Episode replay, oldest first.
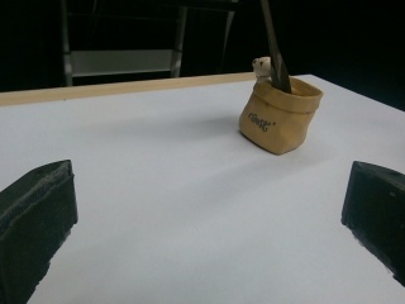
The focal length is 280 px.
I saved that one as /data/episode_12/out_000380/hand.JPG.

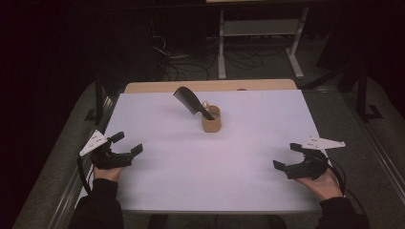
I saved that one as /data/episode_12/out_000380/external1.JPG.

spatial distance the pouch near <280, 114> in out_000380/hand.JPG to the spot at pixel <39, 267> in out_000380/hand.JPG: 0.29 meters
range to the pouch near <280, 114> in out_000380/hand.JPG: 0.32 meters
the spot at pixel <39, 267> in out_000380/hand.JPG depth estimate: 0.07 meters
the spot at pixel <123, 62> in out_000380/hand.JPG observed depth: 1.76 meters
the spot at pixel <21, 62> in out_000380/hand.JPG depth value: 1.18 meters
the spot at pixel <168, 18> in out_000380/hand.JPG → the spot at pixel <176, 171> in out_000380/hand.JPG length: 1.83 meters
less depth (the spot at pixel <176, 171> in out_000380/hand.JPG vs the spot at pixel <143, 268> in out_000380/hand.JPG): the spot at pixel <143, 268> in out_000380/hand.JPG
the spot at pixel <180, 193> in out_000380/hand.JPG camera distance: 0.26 meters
